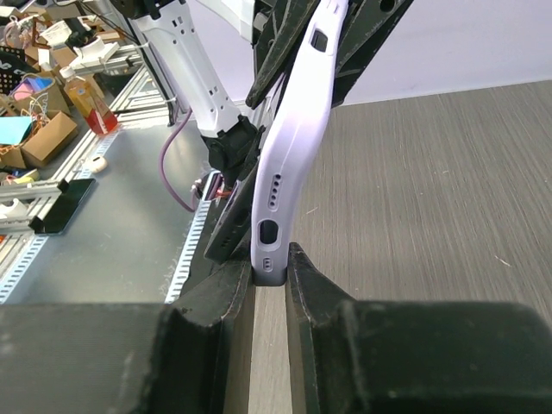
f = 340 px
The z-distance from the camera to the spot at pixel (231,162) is 58.8 cm.
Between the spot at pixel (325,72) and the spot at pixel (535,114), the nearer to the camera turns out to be the spot at pixel (325,72).
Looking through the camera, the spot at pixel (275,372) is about 43.5 cm away.
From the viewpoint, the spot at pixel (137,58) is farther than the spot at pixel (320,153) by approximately 58.8 cm.
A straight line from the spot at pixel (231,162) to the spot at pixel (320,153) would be 20.0 cm long.
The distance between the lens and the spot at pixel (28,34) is 327.9 cm.
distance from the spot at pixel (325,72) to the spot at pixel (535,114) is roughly 72.0 cm
